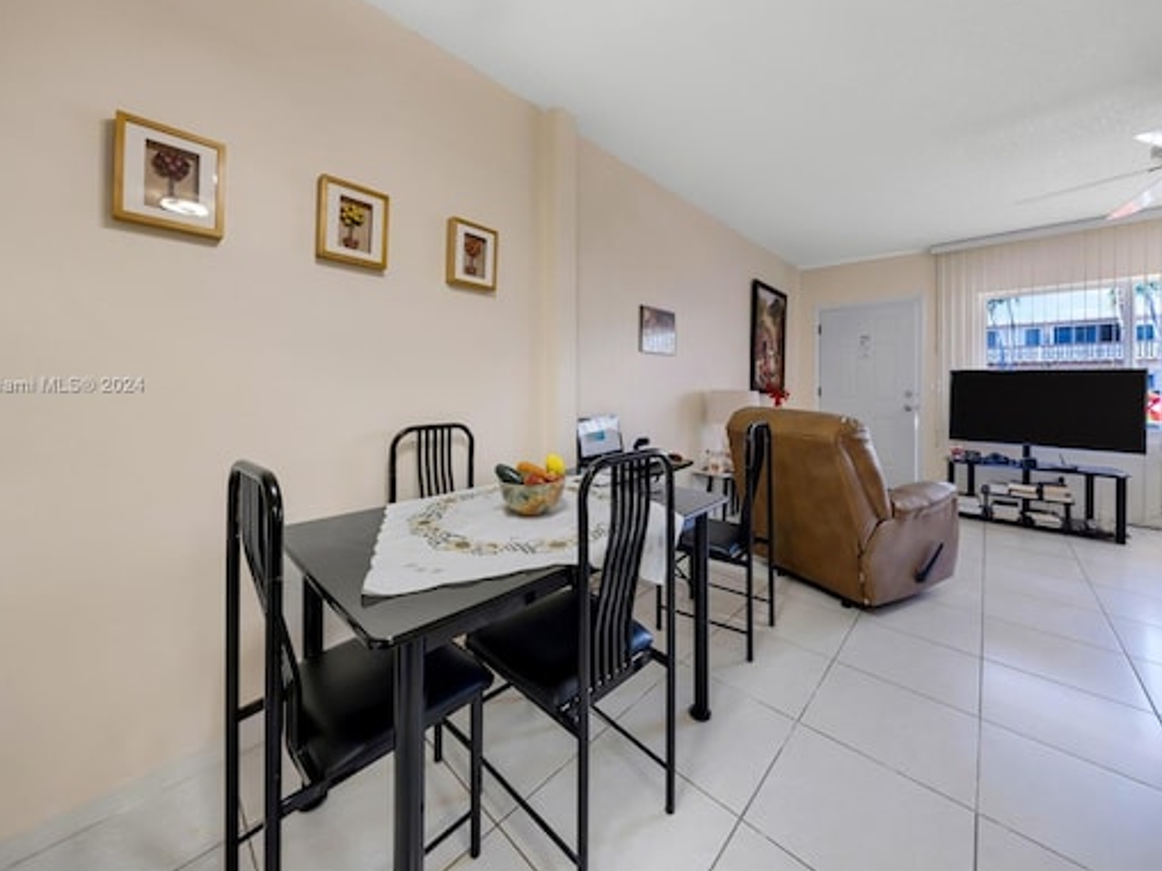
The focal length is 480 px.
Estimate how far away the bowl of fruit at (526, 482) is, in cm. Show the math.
Edges: (494, 471), (566, 471)
True size ≈ 22.6 cm
Size in pixels = 566 - 494 = 72 px
Depth = focal length * true size / size in pixels = 480 * 22.6 / 72 = 150.7 cm
